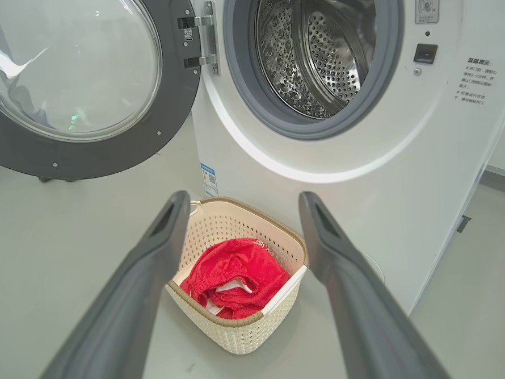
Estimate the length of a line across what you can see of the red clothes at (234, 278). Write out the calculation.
Physical size: about 14.3 cm
Edge pixels: (212, 304), (265, 244)
Size in pixels = sqrt((265 - 212)^2 + (304 - 244)^2) = 80 px
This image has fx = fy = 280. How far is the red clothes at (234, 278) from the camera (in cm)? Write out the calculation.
Distance = focal length * physical size / size in pixels = 280 * 14.3 / 80 = 50.0 cm
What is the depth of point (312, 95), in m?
0.47
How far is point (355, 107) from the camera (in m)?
0.39
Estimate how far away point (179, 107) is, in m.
0.56
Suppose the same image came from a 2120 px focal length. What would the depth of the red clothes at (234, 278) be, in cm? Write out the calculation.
Distance = focal length * physical size / size in pixels = 2120 * 14.3 / 80 = 378.9 cm
